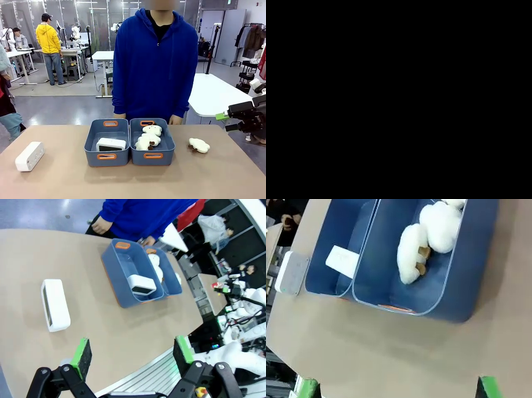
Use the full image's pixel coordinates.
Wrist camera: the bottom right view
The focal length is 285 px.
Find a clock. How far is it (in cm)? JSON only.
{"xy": [341, 260], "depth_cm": 55.9}
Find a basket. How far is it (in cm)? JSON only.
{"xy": [324, 238], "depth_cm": 65.4}
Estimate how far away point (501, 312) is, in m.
0.382
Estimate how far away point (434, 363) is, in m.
0.448
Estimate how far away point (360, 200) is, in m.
0.678
